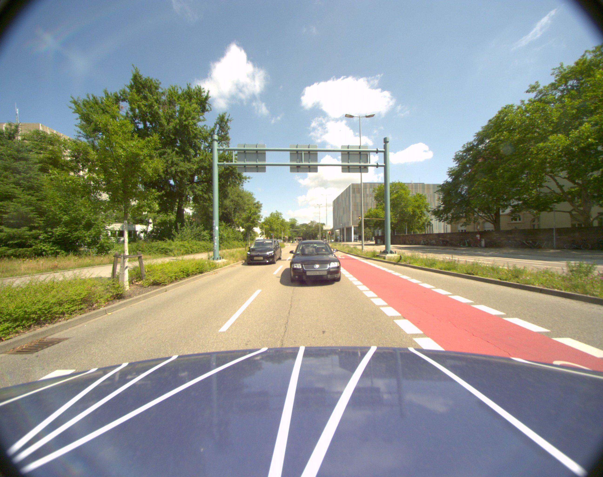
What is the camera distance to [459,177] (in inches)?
1182

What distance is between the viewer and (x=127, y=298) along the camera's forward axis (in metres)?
5.93

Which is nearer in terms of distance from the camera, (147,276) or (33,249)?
(147,276)

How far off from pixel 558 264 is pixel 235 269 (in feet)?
64.1

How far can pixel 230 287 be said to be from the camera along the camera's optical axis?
7.67 metres

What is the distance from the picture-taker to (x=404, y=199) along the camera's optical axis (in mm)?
47135

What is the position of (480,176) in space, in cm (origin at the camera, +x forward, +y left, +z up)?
(2447, -2059, 744)

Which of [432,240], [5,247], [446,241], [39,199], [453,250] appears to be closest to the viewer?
[5,247]

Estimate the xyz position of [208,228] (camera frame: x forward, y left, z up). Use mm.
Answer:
(28076, 12552, 1631)

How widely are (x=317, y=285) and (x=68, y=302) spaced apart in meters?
6.17

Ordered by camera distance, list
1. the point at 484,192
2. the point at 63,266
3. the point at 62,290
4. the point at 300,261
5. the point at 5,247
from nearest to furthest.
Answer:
1. the point at 62,290
2. the point at 300,261
3. the point at 63,266
4. the point at 5,247
5. the point at 484,192

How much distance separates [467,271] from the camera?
7883 millimetres

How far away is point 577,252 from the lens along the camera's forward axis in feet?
59.6

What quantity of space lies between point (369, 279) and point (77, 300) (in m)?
8.19

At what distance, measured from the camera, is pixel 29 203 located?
11869 millimetres

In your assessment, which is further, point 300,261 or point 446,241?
point 446,241

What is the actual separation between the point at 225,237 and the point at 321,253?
23.1 m

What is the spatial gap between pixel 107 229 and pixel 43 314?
580 inches

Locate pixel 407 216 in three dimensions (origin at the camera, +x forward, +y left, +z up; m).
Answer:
(48.60, -24.07, 5.67)

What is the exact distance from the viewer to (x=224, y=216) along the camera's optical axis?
124 feet

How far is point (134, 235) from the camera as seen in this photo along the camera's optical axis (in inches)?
1116

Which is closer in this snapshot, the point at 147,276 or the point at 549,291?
the point at 549,291

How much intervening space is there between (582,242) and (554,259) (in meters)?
9.22
